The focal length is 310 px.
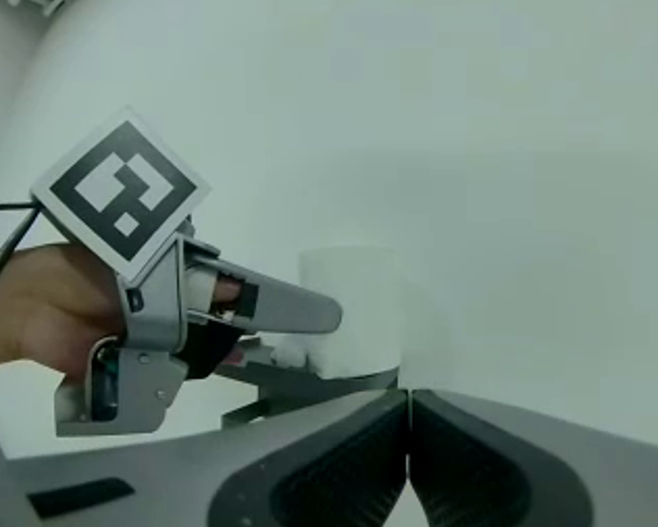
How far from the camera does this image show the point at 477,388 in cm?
26.8

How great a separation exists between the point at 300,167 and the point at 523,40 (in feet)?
1.027

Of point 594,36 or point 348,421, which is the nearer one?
point 348,421

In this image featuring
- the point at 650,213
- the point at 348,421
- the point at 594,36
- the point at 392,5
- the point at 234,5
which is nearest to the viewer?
the point at 348,421

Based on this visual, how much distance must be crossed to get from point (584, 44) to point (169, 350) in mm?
483

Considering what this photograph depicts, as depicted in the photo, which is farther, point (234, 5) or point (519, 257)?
point (234, 5)

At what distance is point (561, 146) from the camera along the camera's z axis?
9.69 inches

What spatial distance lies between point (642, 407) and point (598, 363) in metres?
0.069

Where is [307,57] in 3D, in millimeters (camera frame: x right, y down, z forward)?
(-42, -288, 396)

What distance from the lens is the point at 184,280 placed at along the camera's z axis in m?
0.159

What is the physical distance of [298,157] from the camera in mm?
378

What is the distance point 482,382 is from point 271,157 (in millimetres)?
357

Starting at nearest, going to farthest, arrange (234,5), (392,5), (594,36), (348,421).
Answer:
(348,421)
(594,36)
(392,5)
(234,5)

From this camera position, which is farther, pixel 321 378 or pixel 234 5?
pixel 234 5

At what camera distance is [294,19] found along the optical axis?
42.1 centimetres

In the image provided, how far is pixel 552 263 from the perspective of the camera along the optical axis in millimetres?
245

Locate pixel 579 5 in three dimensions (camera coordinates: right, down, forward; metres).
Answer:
(0.298, -0.329, 0.235)

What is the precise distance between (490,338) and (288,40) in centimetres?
48.9

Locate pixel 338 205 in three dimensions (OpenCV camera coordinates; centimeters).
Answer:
(0.9, -6.5, 34.8)

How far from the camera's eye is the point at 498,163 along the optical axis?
27.4cm

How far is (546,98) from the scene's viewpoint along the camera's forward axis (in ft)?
0.834

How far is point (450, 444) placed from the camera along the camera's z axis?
3.07 inches

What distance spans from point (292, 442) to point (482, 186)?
288 mm
